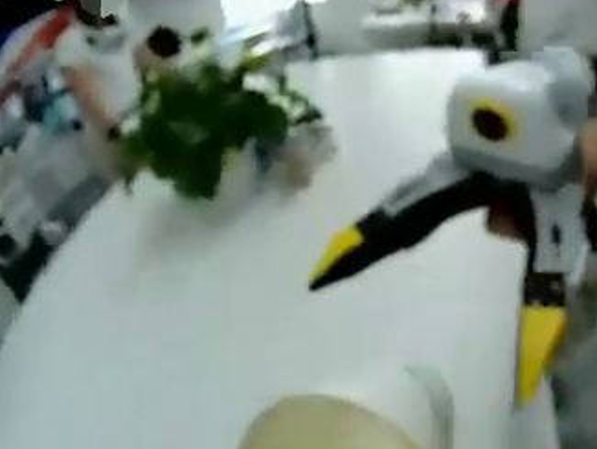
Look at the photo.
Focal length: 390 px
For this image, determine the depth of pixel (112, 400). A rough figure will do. 52 cm from the camera.
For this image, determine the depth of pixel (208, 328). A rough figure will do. 57 cm from the camera.
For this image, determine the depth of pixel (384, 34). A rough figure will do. 315 cm from the camera.
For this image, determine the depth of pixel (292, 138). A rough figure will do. 78 cm from the camera.
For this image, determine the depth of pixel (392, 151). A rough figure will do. 84 cm from the camera.
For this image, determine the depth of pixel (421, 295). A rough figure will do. 49 cm from the camera.
